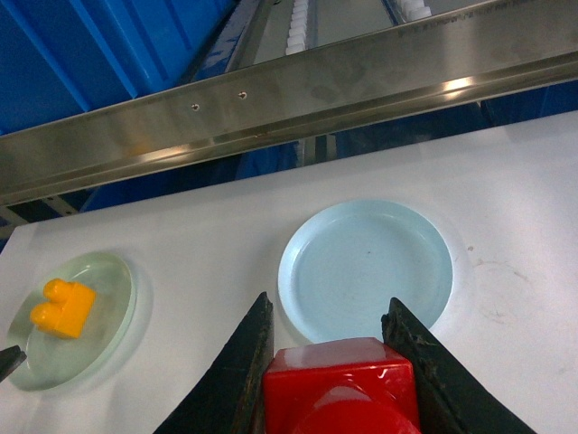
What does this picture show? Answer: A black gripper holds a red block above a white table with a pale blue plate and a pale green plate that has an orange-yellow block on it, beside a metal rail.
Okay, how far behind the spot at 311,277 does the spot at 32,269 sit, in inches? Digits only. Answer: 6.0
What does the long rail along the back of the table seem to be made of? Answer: Shiny metal
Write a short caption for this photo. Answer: A gripper carries a block over a table set with two plates.
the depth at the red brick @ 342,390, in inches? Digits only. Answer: 2.8
